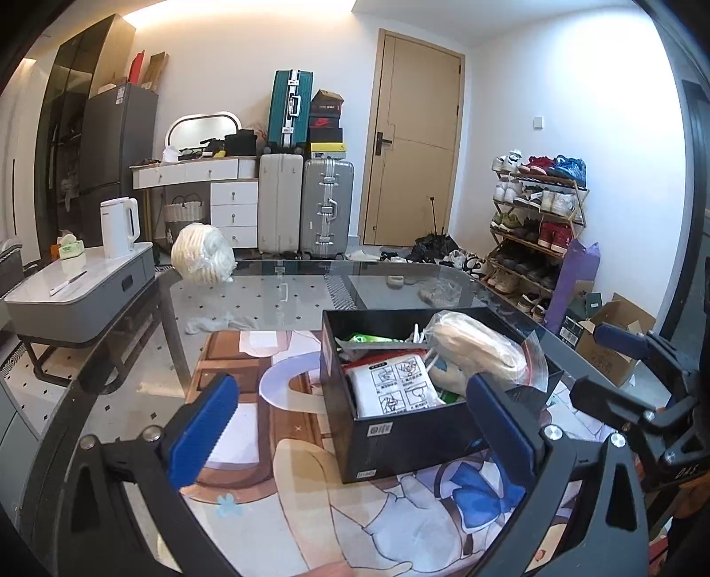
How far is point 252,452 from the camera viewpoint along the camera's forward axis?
0.549 feet

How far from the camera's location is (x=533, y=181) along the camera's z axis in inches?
55.37

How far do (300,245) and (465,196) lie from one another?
5.409ft

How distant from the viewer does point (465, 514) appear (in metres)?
0.129

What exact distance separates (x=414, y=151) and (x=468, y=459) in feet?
8.414

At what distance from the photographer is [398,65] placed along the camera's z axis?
180.7 centimetres

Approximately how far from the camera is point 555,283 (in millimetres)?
1248

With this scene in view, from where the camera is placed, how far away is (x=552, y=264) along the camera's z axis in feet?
4.467

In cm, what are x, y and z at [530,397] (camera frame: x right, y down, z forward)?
(13.4, 7.7, 16.2)

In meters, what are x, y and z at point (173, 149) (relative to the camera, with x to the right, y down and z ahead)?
(-1.321, -1.070, 1.470)

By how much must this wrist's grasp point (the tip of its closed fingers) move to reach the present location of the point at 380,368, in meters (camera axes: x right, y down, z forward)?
(0.018, 0.014, 0.045)

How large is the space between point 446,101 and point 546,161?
4.515 feet

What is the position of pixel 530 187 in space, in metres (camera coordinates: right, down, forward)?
(1.138, -0.693, 1.384)

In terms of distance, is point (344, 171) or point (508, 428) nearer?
point (508, 428)

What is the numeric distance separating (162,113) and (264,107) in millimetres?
952

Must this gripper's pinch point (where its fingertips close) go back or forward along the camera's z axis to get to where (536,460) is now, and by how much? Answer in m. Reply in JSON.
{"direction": "back", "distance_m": 0.074}

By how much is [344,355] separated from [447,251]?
2.283 metres

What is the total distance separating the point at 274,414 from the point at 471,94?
3.012 metres

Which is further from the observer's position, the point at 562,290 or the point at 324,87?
the point at 324,87

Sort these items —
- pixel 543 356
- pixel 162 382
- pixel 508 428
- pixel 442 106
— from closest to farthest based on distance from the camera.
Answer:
1. pixel 508 428
2. pixel 543 356
3. pixel 162 382
4. pixel 442 106

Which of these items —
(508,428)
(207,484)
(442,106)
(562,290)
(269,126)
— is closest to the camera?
(508,428)

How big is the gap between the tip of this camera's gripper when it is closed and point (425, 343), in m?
0.090

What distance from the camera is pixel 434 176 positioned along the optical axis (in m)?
2.372

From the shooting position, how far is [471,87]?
1944mm

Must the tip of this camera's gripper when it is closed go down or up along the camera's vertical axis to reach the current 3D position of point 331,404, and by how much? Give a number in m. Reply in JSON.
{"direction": "down", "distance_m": 0.048}

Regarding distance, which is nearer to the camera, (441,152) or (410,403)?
(410,403)

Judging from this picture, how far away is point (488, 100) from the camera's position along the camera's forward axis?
1.780 m
